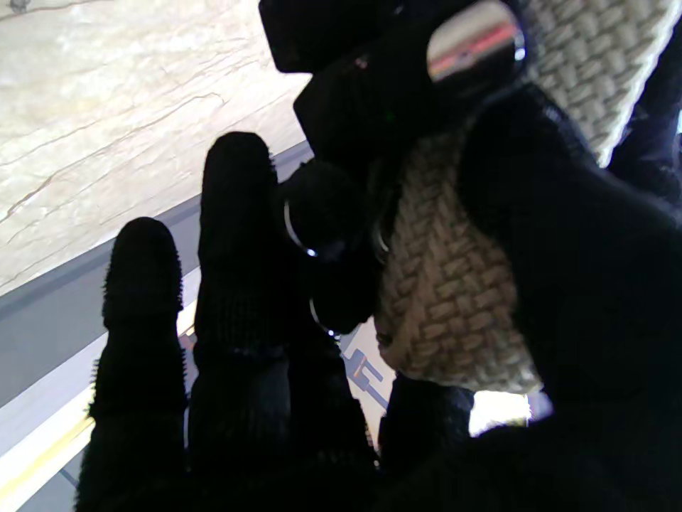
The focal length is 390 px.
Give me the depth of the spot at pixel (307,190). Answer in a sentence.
The camera is 8.5 centimetres from the spot at pixel (307,190).
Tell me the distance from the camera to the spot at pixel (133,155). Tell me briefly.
30.5 centimetres.
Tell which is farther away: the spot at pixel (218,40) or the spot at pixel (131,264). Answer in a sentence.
The spot at pixel (218,40) is further away.
